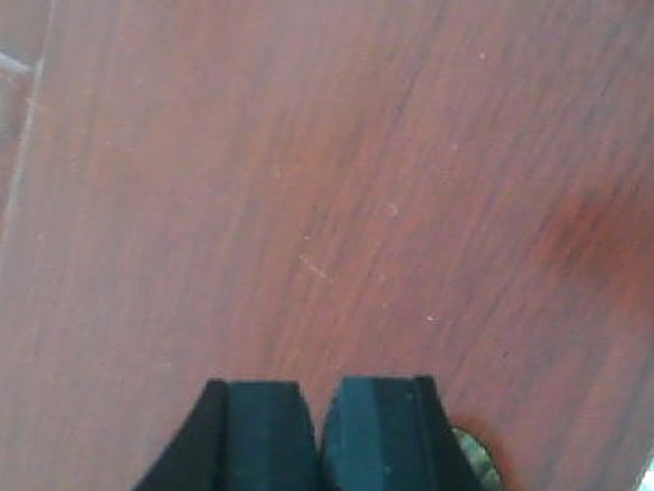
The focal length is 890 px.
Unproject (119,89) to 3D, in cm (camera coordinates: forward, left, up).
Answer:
(22.2, 5.2, 3.9)

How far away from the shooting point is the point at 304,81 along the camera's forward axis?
20.1 cm

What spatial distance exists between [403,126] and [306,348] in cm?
6.1

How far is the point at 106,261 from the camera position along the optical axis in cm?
23.6

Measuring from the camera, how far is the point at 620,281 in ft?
0.584

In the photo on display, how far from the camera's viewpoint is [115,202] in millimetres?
230

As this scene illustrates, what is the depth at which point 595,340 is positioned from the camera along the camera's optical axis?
0.603 feet

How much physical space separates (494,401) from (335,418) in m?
0.104

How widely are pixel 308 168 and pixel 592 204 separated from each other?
6.5cm

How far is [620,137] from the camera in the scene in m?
0.170

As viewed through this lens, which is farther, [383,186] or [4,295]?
[4,295]

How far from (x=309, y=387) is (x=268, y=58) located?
8.0cm

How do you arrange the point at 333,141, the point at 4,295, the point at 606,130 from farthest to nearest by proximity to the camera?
1. the point at 4,295
2. the point at 333,141
3. the point at 606,130

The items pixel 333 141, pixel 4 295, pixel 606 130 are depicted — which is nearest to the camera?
pixel 606 130

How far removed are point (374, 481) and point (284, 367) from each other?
13.3 cm

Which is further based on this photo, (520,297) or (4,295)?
(4,295)

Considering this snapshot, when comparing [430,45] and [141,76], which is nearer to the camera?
[430,45]

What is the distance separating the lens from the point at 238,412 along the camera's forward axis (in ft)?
0.332

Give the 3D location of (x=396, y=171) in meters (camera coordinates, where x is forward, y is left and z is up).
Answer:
(0.196, -0.015, 0.016)

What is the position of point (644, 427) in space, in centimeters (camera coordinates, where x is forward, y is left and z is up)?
(18.7, -6.6, -3.8)

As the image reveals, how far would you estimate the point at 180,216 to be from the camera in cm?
22.3

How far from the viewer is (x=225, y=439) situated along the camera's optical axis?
0.318 ft
